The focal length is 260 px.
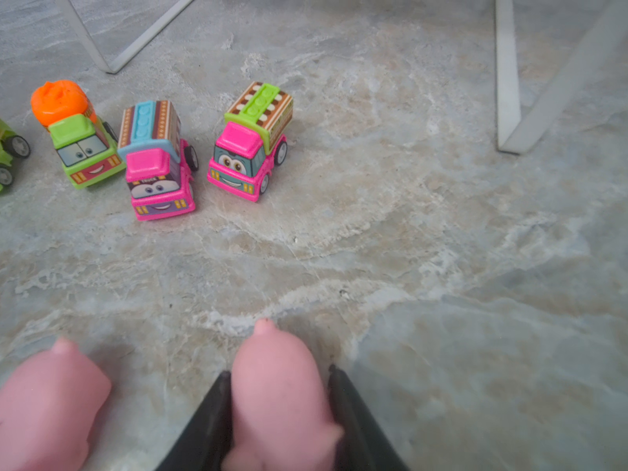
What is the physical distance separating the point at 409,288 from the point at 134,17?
1.087 ft

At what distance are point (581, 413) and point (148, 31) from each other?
0.353m

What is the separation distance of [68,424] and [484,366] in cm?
14.6

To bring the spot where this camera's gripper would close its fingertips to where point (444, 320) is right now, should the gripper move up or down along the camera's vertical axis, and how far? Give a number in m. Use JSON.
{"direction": "up", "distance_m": 0.018}

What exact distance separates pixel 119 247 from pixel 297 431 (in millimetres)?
116

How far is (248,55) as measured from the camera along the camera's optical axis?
0.207m

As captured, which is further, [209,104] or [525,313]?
[209,104]

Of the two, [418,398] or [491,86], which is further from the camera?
[491,86]

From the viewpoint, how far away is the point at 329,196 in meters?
0.144

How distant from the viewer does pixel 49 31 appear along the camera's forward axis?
0.227 m

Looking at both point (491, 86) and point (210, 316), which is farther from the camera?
point (491, 86)

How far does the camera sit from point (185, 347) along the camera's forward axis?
0.104m

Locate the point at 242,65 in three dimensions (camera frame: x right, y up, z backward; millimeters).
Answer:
(-57, 125, -201)

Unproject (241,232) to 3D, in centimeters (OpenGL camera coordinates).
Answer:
(-3.8, 0.1, -13.1)

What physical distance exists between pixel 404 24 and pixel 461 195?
16.7 cm

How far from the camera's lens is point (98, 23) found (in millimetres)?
233

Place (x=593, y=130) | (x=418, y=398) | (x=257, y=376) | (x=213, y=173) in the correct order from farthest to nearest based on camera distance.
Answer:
(x=593, y=130) → (x=213, y=173) → (x=418, y=398) → (x=257, y=376)

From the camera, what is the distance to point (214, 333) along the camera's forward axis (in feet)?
0.352

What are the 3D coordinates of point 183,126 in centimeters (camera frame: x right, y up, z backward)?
(-8.8, 6.8, -16.7)

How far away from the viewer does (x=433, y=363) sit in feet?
0.353

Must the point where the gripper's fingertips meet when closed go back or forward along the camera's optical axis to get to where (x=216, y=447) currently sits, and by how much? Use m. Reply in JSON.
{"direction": "back", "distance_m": 0.026}

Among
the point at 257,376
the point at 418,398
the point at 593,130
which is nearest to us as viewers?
the point at 257,376

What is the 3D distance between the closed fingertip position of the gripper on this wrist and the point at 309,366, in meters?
0.018

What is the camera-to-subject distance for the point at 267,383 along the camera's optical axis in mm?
78

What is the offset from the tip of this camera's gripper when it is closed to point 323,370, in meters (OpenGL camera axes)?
(0.016, 0.001, -0.010)

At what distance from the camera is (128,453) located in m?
0.087
